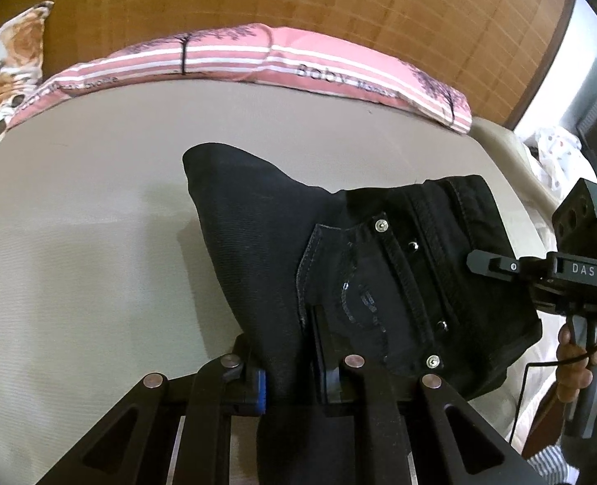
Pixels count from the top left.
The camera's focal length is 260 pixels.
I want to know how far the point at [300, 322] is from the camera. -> 10.8 centimeters.
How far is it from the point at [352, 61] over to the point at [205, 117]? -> 28.7 centimeters.
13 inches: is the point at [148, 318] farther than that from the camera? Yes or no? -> No.
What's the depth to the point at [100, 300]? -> 15.5 centimeters.
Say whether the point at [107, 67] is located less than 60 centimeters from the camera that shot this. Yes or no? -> Yes.
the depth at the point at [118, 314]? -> 15.5 centimeters.
